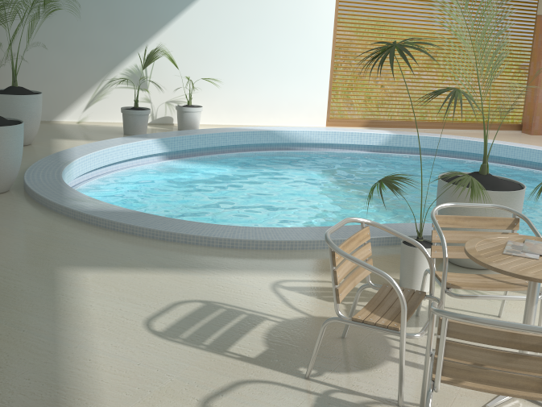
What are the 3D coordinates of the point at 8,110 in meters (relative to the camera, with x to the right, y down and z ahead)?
(-3.12, -1.12, 8.63)

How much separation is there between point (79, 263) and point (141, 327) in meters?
1.16

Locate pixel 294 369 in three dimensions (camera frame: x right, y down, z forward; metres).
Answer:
(0.12, 0.85, 3.69)

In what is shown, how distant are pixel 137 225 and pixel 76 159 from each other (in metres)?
2.60

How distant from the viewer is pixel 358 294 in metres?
3.98

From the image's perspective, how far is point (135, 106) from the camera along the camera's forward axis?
33.5ft

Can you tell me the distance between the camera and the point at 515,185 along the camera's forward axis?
5351mm

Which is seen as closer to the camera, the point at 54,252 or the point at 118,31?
the point at 54,252

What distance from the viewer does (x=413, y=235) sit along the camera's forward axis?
232 inches

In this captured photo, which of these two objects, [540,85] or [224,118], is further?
[540,85]

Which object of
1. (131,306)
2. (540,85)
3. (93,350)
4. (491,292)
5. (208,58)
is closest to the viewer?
(93,350)

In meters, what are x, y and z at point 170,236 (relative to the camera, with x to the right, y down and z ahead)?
(-0.78, 0.25, 5.60)

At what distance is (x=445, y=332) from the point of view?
2.69 meters

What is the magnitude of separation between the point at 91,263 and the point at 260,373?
1898 millimetres

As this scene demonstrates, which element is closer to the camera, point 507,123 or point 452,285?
point 452,285

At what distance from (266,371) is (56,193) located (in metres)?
3.54

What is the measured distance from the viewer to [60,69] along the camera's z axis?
35.1ft

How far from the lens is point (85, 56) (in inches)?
423

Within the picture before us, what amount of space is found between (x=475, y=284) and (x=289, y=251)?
183 centimetres

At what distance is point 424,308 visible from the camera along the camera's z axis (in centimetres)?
457

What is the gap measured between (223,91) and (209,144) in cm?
145

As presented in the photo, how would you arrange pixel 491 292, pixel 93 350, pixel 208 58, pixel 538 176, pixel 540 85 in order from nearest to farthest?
pixel 93 350 < pixel 491 292 < pixel 538 176 < pixel 208 58 < pixel 540 85

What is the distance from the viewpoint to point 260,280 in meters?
4.90
